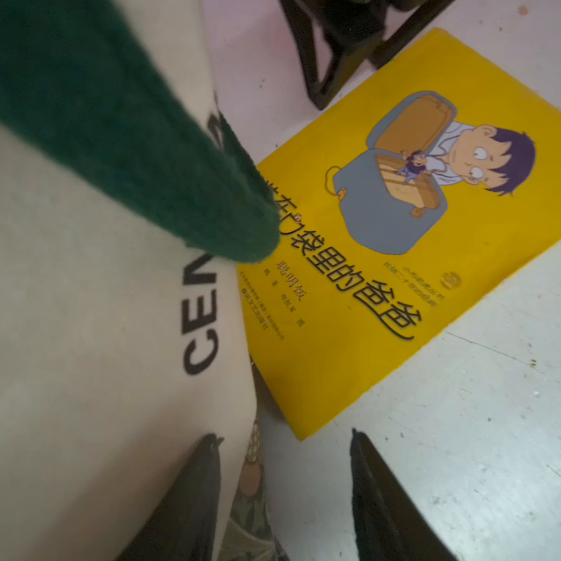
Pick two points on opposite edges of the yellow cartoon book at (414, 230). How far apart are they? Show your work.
True span ~ 15.0 cm
Opposite edges: (323, 114), (473, 305)
Apparent span = sqrt((473 - 323)**2 + (305 - 114)**2) = 243 px
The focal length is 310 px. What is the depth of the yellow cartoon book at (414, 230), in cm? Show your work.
Depth = focal length * true span / apparent span = 310 * 15.0 / 243 = 19.1 cm
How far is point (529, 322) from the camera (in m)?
0.160
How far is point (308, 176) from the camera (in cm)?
20.9
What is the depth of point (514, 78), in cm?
19.8
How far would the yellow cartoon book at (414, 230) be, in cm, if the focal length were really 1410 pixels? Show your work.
Depth = focal length * true span / apparent span = 1410 * 15.0 / 243 = 87.0 cm
